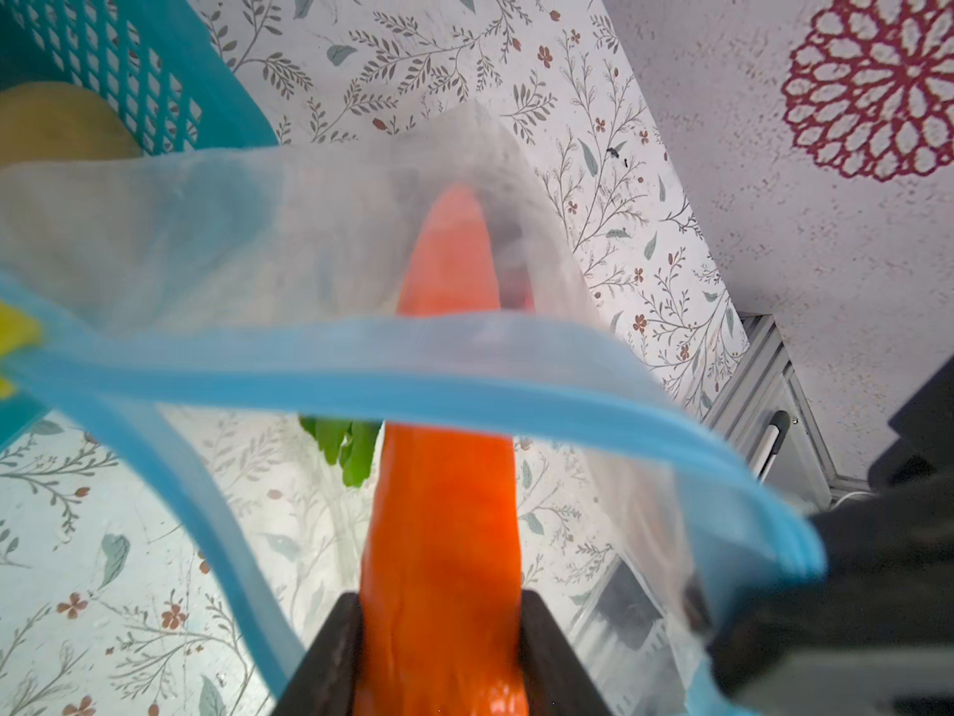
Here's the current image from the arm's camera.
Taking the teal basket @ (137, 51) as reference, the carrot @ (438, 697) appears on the right side in the photo.
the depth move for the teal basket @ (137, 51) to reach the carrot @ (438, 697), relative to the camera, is closer
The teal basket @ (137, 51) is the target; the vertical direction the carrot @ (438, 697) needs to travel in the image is up.
